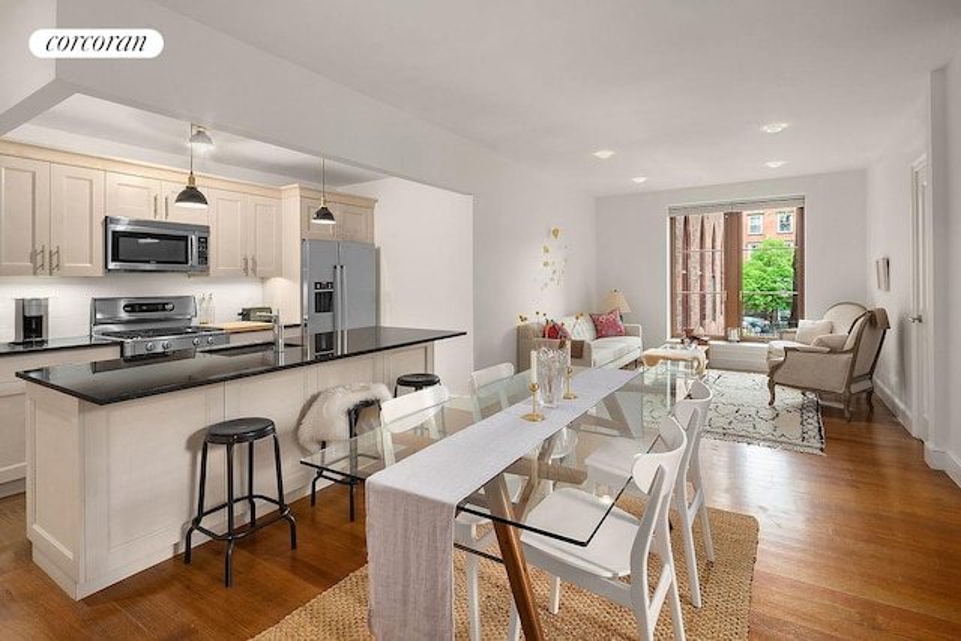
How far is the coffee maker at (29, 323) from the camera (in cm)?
372.5
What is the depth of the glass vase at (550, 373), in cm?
212.7
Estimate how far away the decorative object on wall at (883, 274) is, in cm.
512.5
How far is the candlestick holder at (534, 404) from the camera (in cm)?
203.7
